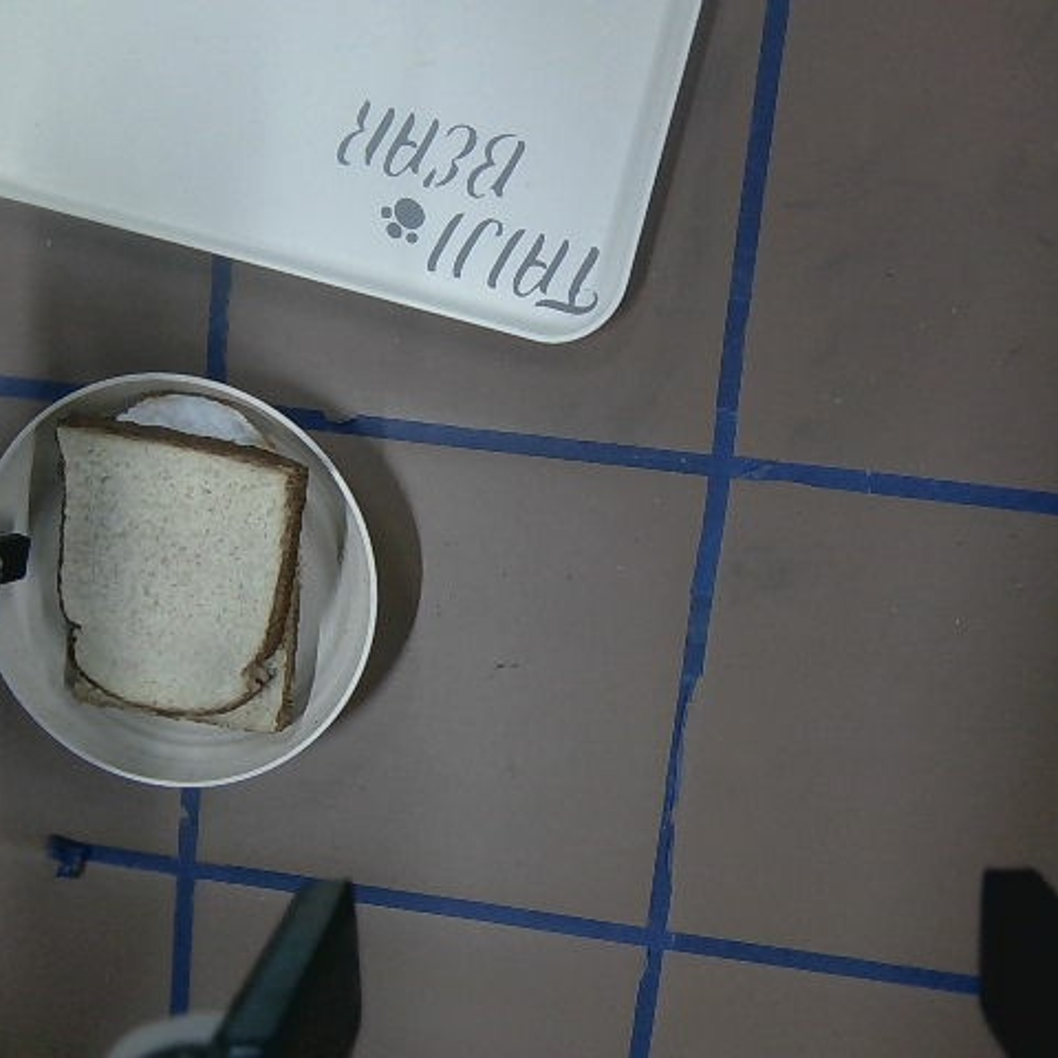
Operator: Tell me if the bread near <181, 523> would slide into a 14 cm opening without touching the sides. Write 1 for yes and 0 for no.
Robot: 1
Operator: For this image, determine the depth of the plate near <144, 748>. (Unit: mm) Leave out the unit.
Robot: 508
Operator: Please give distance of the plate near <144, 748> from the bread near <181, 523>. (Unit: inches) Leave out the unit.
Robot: 5.0
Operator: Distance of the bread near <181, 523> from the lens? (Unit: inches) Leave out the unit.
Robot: 18.2
